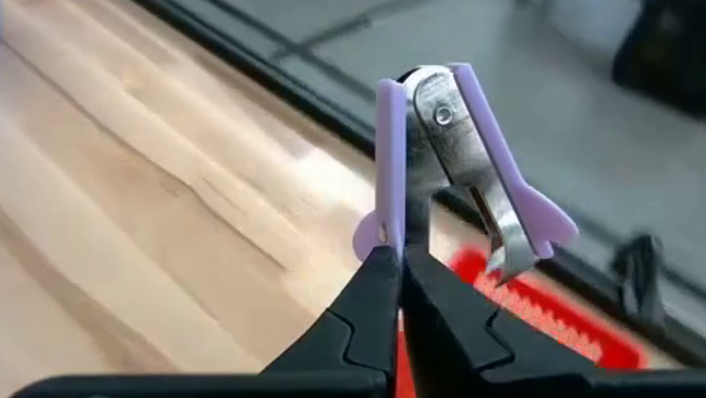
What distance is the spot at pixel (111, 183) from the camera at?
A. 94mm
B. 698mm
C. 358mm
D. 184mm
C. 358mm
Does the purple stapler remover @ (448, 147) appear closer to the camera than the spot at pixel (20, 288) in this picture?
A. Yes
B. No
A. Yes
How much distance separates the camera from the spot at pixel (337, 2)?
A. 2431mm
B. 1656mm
A. 2431mm
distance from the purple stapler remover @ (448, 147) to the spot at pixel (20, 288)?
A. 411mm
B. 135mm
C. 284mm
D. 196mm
C. 284mm
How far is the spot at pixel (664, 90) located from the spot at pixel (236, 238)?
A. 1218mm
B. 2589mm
B. 2589mm
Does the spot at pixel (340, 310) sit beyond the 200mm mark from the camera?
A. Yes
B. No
B. No
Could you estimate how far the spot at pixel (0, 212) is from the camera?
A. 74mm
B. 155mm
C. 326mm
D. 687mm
C. 326mm
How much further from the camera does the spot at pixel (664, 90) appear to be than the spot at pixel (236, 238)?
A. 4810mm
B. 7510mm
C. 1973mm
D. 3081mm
C. 1973mm
